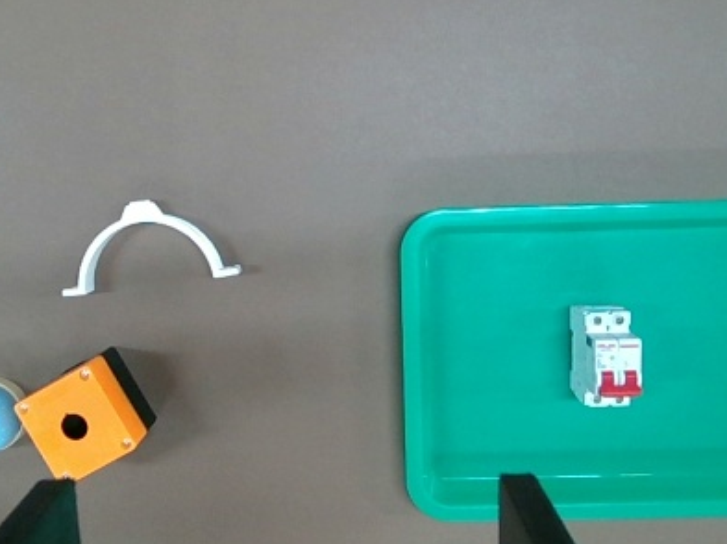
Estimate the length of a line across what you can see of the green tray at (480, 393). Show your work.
True size ≈ 26.5 cm
Edge pixels: (607, 204), (612, 519)
Size in the image = √((612 − 607)² + (519 − 204)²) = 315 px
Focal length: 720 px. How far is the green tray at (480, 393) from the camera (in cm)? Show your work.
Depth = focal length × true size / size in the image = 720 × 26.5 / 315 = 60.6 cm
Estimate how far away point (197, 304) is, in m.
0.619
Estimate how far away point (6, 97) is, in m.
0.608
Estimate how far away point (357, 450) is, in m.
0.626
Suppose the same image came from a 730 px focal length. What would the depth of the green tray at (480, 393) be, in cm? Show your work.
Depth = focal length × true size / size in the image = 730 × 26.5 / 315 = 61.4 cm
